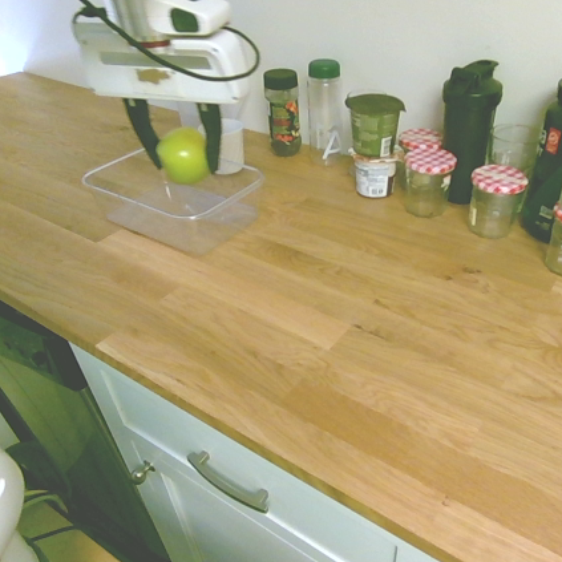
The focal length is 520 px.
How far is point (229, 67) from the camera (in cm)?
57.4
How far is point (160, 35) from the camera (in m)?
0.56
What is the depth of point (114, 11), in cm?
54.6
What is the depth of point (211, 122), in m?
0.64
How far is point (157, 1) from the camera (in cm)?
53.3
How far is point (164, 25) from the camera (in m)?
0.55
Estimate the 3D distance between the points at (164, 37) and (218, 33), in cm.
6.2
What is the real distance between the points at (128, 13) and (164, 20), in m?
0.04
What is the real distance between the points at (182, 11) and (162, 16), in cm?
2.2
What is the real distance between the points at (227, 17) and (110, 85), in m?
0.17
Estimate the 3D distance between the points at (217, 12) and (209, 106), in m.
0.11
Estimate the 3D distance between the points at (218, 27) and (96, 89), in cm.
19.2
